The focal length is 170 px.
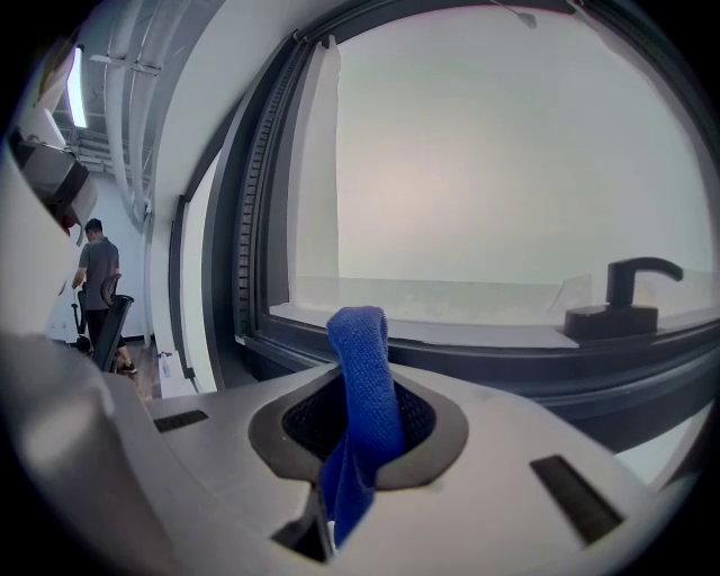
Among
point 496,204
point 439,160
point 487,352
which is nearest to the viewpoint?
point 487,352

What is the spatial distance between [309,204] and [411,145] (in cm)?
16.4

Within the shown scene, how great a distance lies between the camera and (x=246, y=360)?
0.715 ft

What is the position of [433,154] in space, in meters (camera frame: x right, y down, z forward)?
(0.079, -0.143, 0.154)

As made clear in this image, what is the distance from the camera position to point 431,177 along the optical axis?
15.7 cm

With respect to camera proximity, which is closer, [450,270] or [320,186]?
[450,270]

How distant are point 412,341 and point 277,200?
25.8cm

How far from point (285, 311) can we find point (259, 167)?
0.726ft

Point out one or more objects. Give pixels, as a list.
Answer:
- person [97,281]

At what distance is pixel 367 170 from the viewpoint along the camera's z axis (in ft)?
0.637

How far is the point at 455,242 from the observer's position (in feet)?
0.494

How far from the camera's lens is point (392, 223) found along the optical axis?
0.595ft

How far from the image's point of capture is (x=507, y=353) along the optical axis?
0.085 metres

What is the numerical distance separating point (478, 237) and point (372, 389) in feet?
0.513

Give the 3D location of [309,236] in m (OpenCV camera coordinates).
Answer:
(-0.079, -0.069, 0.241)

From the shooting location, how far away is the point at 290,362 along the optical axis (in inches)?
5.92

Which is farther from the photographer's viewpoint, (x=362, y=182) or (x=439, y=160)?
(x=362, y=182)

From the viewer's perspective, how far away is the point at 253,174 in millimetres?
198
